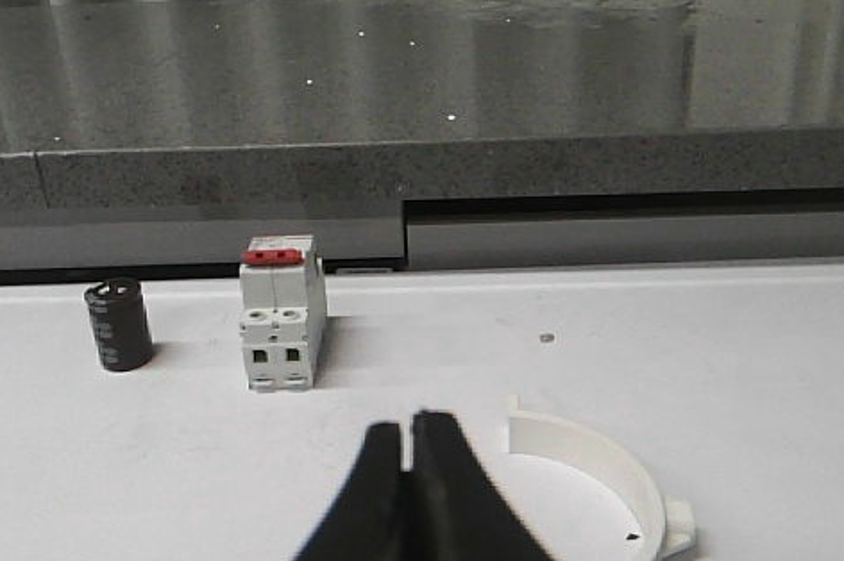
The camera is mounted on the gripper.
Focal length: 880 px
How long does the cylinder measure from end to end (inches)? Answer in a sentence. Answer: The length of the cylinder is about 2.1 inches.
camera to the cylinder distance pls
(Unit: inches) Answer in a sentence. Answer: The distance from the camera to the cylinder is 19.1 inches.
